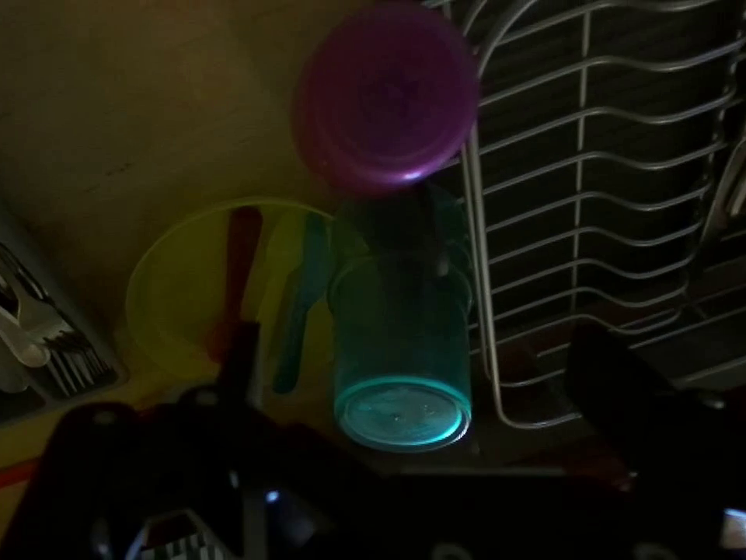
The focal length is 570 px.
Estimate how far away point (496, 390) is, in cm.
37.0
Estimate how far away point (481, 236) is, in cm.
29.8
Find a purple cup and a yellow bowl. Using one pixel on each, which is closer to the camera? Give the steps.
Purple cup: at (388, 86), depth ≈ 18.5 cm
Yellow bowl: at (174, 300), depth ≈ 42.7 cm
Depths: 18.5 < 42.7
Closer: purple cup
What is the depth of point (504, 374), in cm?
45.8
